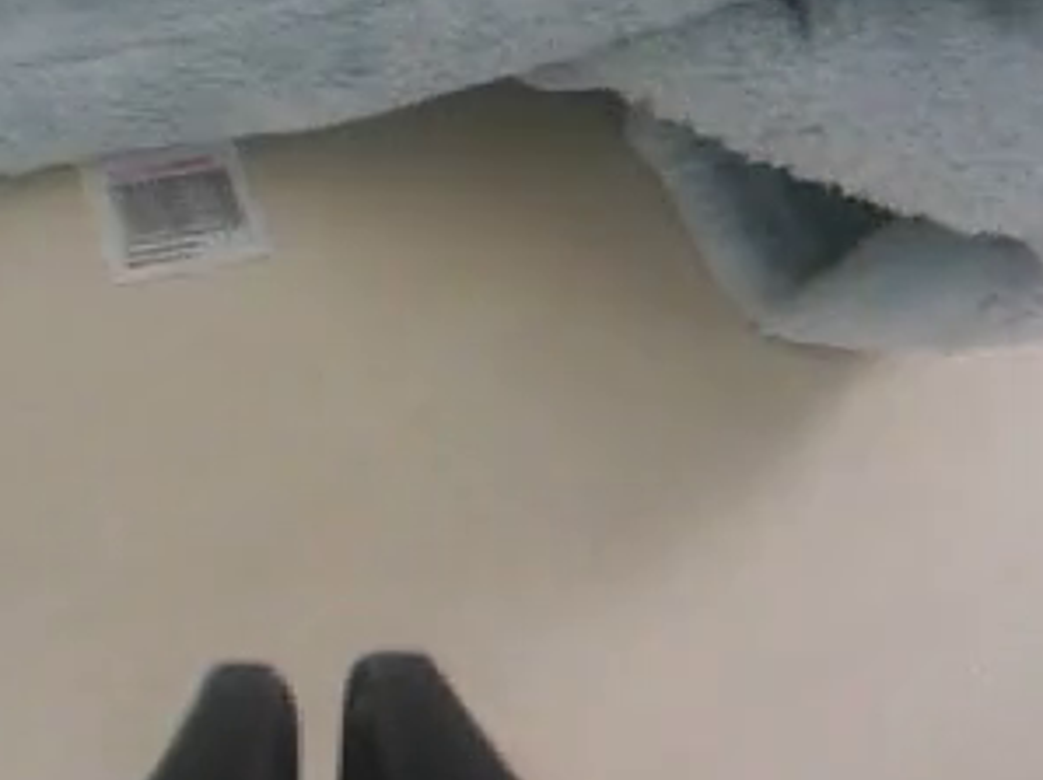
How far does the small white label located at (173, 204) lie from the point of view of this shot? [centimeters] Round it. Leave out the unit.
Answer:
31
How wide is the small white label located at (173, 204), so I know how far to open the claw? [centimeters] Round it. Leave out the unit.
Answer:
3
